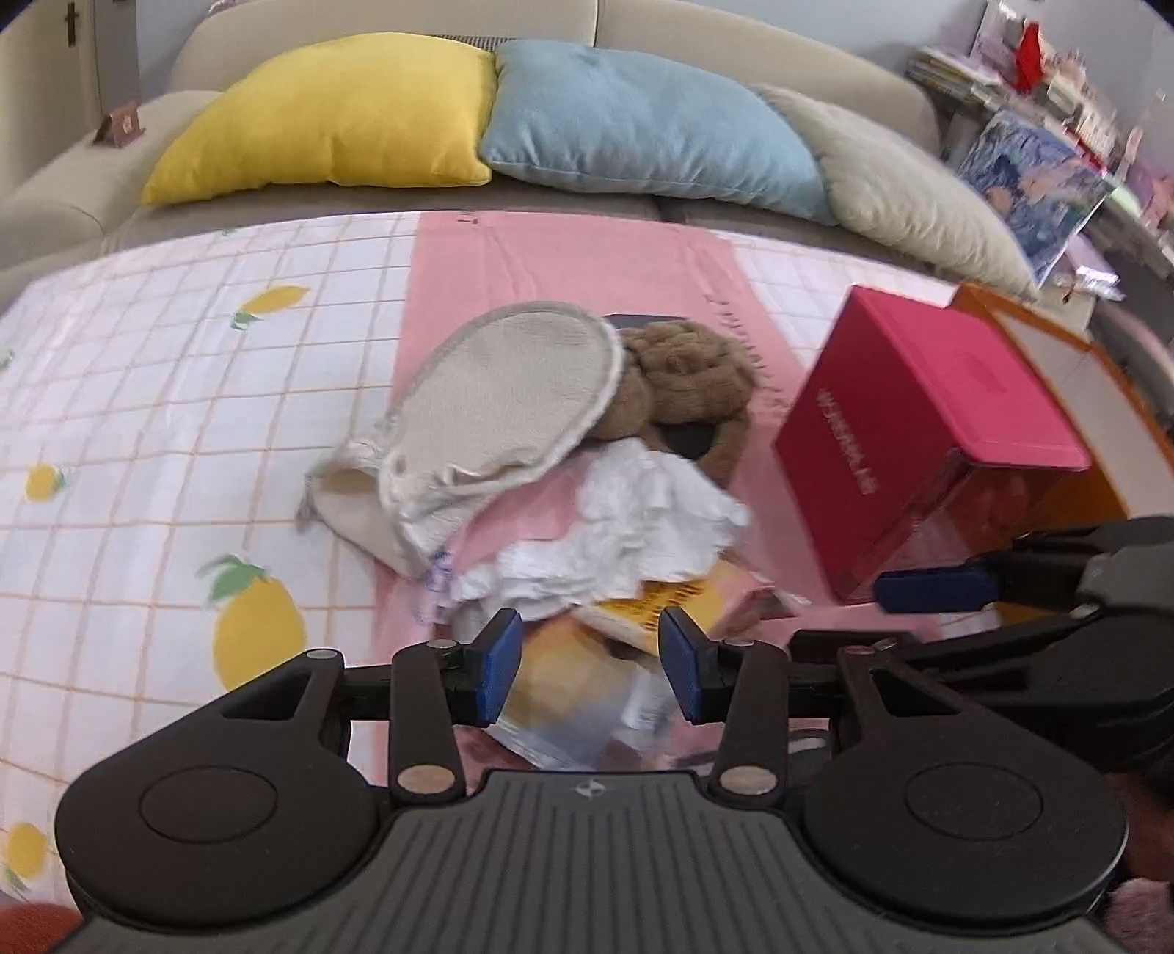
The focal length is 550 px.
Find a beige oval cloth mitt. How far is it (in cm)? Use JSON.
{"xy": [515, 389], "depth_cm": 25.6}
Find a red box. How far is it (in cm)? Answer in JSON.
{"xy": [919, 442], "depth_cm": 20.0}
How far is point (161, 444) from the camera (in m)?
0.258
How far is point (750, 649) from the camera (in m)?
0.101
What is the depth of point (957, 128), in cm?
105.1
